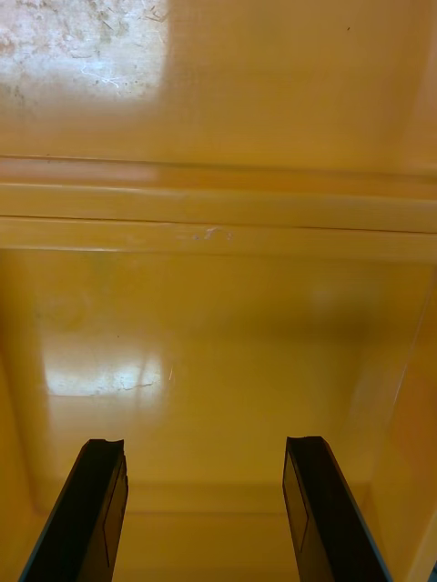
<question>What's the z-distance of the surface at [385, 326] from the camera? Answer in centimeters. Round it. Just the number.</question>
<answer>25</answer>
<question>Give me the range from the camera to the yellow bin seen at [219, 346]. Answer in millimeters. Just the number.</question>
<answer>258</answer>
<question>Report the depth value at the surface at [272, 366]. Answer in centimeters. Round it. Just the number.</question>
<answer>27</answer>
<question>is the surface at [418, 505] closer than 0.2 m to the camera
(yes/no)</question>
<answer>no</answer>
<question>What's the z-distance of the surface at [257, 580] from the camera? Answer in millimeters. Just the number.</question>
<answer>283</answer>
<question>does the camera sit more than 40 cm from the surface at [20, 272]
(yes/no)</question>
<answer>no</answer>
